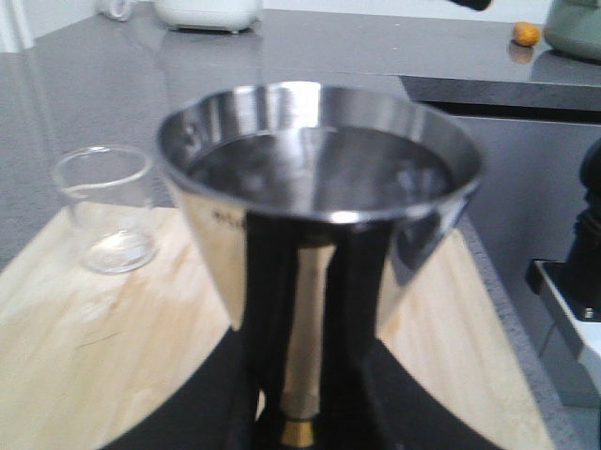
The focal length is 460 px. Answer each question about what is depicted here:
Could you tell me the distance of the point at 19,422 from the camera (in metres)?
0.19

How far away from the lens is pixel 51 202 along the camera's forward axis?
0.36 metres

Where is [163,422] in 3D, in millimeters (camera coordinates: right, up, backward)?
(-19, -30, -65)

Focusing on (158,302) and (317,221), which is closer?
(317,221)

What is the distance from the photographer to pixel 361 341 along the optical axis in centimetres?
7.4

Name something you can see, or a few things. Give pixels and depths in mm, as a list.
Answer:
- jigger (319, 187): 100 mm

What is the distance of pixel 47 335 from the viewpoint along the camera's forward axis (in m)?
0.23

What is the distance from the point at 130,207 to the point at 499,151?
0.68m

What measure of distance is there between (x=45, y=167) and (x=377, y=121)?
15.70 inches

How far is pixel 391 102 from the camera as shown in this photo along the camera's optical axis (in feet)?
0.32

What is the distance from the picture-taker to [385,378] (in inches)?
3.17

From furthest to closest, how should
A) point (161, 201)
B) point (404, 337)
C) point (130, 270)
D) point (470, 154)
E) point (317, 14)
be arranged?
point (317, 14), point (161, 201), point (130, 270), point (404, 337), point (470, 154)

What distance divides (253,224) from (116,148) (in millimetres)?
239

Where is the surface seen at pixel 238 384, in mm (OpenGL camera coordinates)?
(-10, -29, -76)

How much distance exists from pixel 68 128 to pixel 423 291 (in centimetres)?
40.8

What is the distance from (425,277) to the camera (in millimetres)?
276

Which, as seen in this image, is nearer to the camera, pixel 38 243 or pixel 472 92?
pixel 38 243

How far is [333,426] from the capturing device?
88 mm
